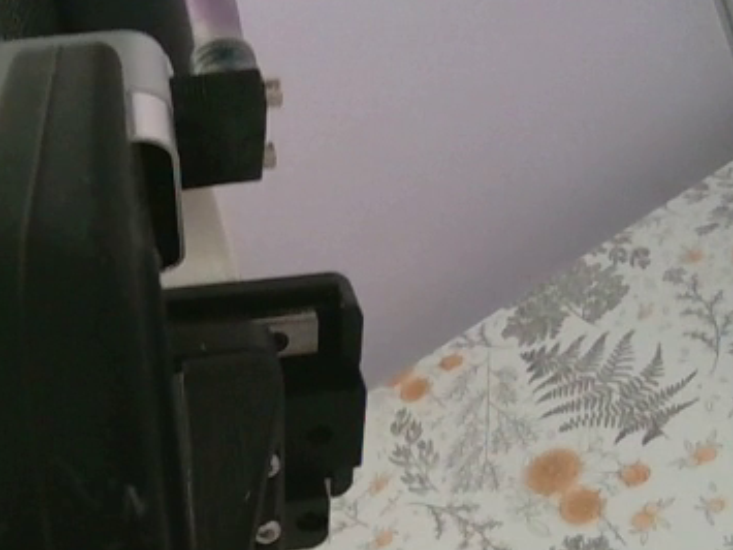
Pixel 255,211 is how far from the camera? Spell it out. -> Seventy-eight centimetres
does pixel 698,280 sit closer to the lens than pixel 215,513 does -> Nope
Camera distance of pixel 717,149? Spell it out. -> Eighty-eight centimetres
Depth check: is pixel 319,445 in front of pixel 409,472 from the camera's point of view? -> Yep
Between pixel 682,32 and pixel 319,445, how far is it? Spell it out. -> Seventy-one centimetres
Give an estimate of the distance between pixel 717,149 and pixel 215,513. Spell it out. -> Eighty-two centimetres
